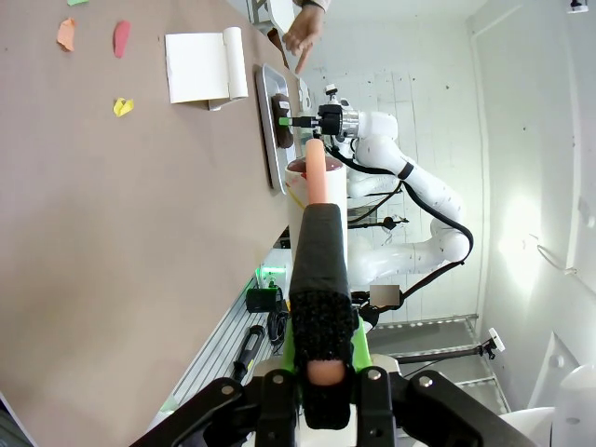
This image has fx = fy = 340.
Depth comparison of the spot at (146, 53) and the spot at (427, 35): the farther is the spot at (427, 35).
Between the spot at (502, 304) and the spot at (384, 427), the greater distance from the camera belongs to the spot at (502, 304).
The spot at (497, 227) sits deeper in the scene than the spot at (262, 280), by 218.6 cm.
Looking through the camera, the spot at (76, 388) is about 22.0 cm away.
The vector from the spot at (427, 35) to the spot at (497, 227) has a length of 234.7 cm.
